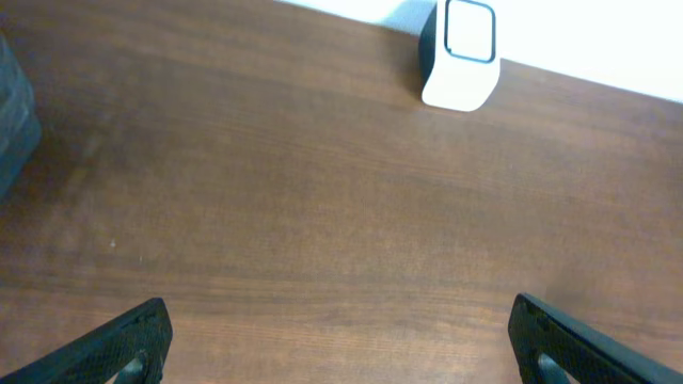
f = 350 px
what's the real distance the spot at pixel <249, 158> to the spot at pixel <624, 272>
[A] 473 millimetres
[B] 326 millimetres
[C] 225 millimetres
A
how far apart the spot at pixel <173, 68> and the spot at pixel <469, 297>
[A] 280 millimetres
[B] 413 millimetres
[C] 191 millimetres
B
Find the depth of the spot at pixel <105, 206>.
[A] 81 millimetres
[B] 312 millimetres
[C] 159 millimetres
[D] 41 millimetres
B
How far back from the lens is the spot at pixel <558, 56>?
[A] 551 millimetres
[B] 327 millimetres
A
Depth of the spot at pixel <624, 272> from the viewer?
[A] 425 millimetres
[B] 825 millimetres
A
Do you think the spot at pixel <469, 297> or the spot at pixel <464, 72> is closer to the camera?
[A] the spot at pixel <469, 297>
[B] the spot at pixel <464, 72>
A
